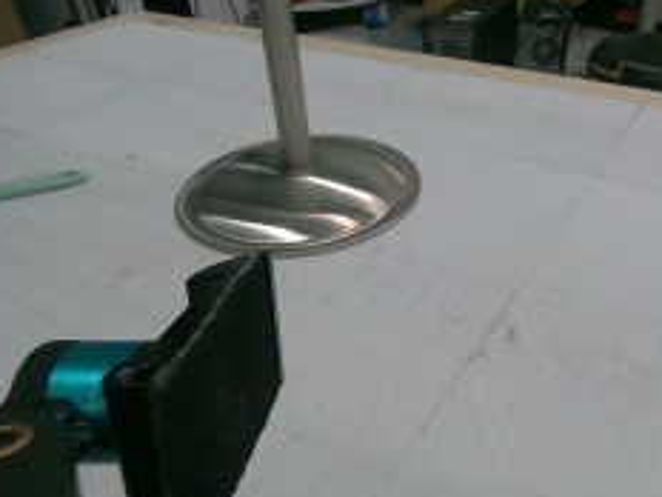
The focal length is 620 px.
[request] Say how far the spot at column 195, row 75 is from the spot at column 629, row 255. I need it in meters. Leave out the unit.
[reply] 0.428
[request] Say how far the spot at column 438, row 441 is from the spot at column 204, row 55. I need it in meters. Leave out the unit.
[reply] 0.514
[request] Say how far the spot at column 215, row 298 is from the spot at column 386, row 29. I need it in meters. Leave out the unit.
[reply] 3.147
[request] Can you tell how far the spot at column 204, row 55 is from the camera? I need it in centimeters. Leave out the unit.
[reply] 63.8
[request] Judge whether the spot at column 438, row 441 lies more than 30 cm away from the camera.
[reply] no
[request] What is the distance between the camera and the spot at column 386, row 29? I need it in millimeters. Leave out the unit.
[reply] 3032
